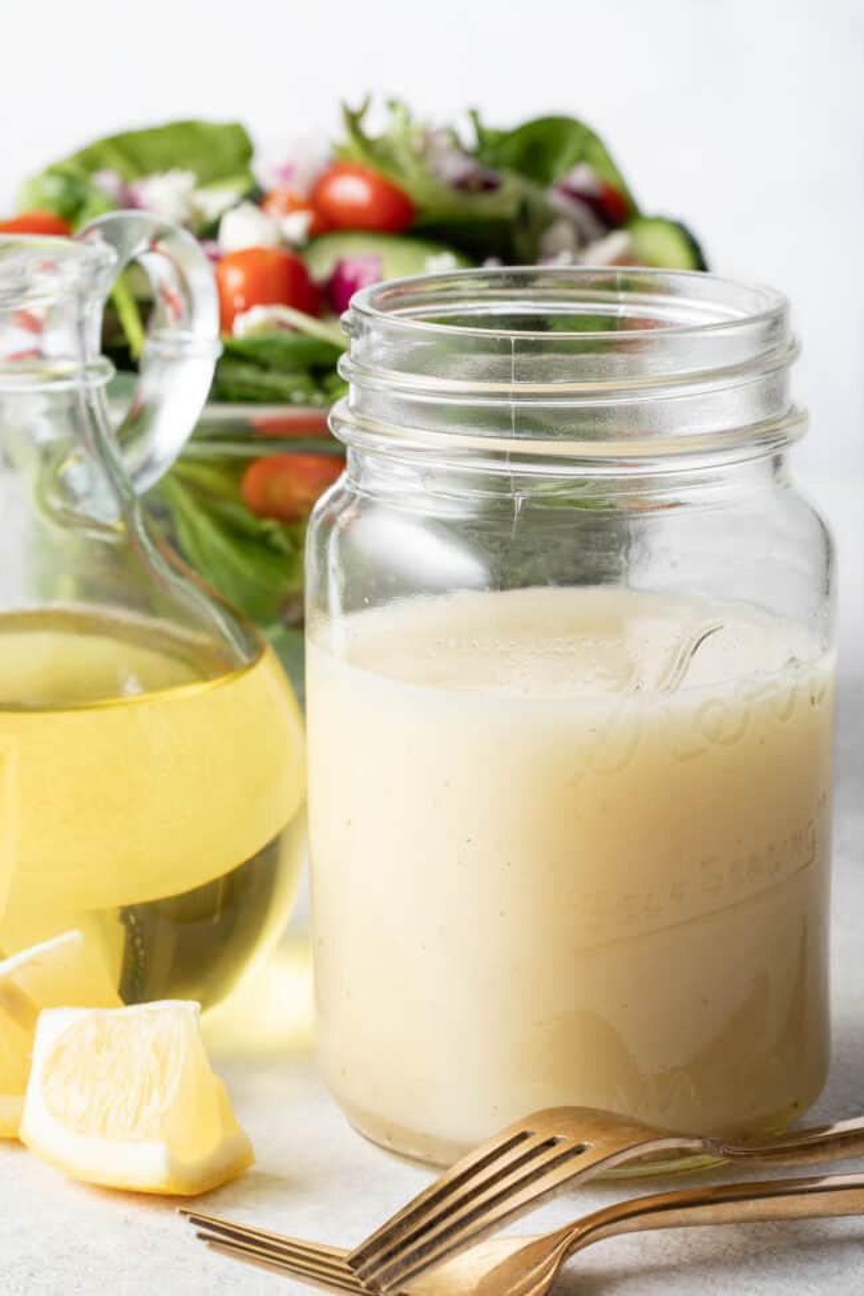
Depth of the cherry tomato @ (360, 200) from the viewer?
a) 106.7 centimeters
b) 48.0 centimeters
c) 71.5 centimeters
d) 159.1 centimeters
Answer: c
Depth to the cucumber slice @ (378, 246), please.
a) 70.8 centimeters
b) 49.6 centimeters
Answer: a
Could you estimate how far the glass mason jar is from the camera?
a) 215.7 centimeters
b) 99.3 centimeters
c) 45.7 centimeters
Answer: c
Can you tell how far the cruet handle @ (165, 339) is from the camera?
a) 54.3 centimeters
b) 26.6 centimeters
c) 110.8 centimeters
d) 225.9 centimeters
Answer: a
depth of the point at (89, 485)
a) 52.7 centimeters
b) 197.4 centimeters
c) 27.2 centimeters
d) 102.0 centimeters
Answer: a
